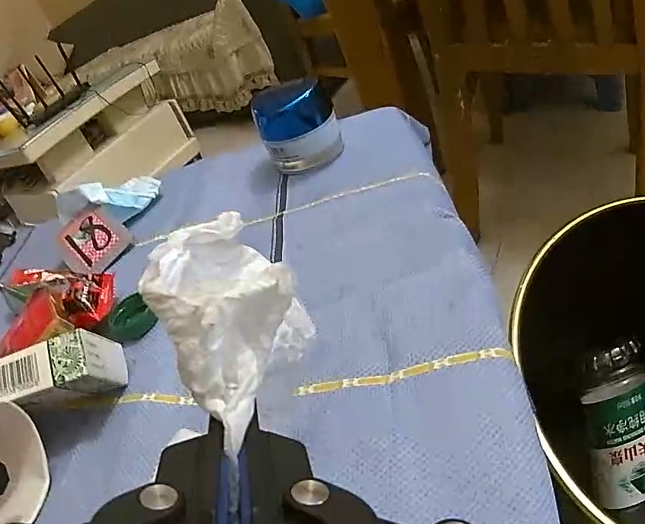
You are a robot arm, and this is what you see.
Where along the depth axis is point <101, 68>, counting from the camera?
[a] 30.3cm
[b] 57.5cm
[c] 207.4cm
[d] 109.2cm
[c] 207.4cm
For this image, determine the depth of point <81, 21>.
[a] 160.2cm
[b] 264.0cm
[b] 264.0cm
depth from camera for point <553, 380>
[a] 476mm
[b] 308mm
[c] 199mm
[b] 308mm
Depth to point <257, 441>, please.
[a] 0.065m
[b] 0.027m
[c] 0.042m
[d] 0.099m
[d] 0.099m
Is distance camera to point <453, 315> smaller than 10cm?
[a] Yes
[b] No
[b] No
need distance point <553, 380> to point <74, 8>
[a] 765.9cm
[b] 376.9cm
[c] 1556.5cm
[b] 376.9cm
